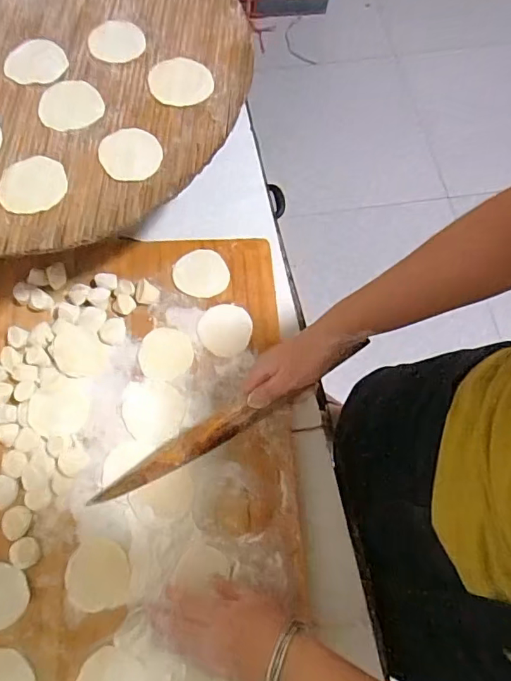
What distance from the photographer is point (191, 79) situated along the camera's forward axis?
1.880 ft

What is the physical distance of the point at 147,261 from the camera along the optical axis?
65.8cm

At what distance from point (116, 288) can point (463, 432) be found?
1.356ft

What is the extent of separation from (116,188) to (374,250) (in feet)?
3.858

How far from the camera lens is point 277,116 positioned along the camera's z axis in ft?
5.525

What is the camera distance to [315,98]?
1770 millimetres

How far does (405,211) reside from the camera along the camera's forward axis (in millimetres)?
1585

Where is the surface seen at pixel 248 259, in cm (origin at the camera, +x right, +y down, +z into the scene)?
(-1.3, -10.7, 66.3)

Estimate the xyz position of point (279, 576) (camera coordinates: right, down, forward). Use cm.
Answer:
(2.1, 25.2, 54.0)

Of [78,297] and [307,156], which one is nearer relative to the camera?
[78,297]

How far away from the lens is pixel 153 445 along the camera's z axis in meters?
0.565

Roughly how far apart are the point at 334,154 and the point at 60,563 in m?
1.557

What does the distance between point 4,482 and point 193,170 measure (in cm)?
40.3

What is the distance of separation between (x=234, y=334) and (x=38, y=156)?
0.300 m

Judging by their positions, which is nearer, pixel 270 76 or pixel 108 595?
pixel 108 595

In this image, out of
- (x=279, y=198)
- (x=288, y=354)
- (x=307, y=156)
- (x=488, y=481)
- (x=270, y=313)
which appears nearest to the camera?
(x=488, y=481)

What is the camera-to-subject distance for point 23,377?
0.559 metres

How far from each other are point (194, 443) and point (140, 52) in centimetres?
46.2

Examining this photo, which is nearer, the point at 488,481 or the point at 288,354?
the point at 488,481

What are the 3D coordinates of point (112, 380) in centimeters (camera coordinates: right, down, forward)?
(-17.5, 4.8, 58.5)

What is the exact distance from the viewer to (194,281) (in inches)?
25.17

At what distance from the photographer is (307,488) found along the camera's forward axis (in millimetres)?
629

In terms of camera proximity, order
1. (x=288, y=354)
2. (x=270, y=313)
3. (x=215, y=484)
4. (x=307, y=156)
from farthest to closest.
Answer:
(x=307, y=156) → (x=270, y=313) → (x=215, y=484) → (x=288, y=354)
